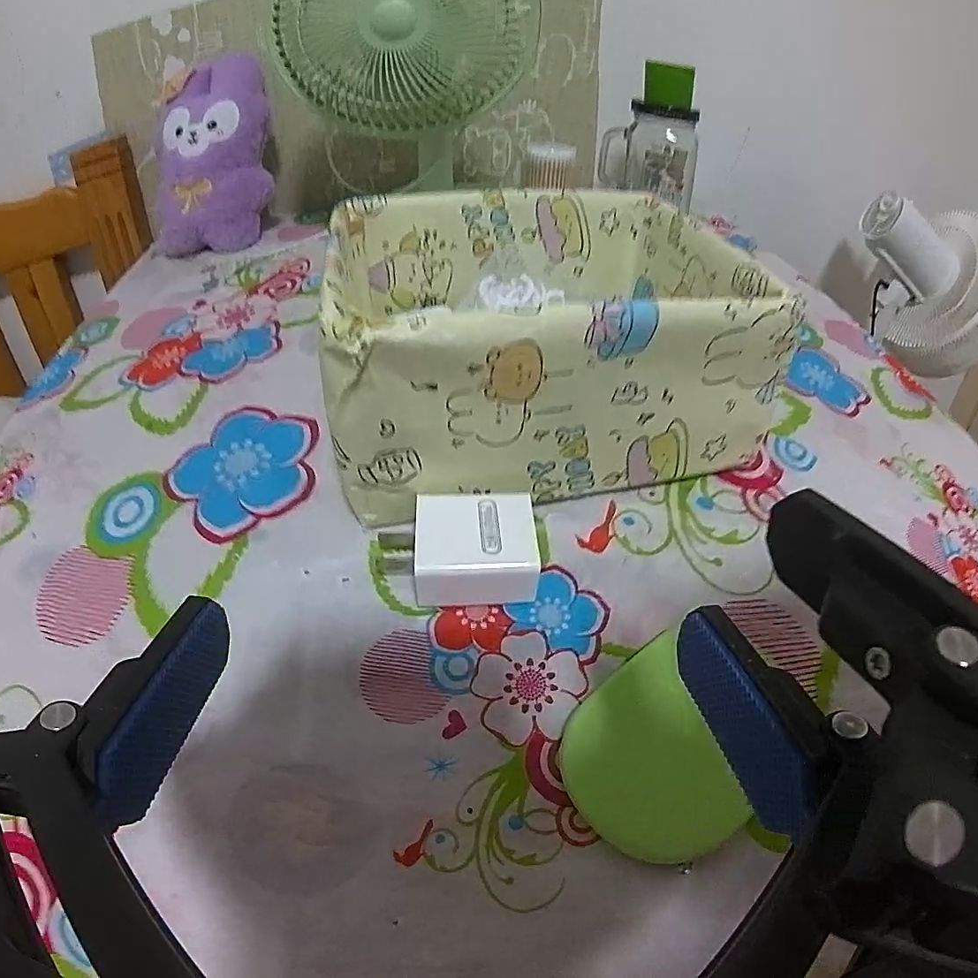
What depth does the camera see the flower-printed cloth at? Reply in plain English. Looking through the camera, the flower-printed cloth is about 145 mm away.
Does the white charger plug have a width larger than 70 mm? no
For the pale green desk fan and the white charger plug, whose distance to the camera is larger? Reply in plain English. Comparing the pale green desk fan with the white charger plug, the object at greater depth is the pale green desk fan.
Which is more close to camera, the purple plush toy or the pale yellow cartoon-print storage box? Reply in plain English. Looking at the purple plush toy and the pale yellow cartoon-print storage box, the camera sits closer to the pale yellow cartoon-print storage box.
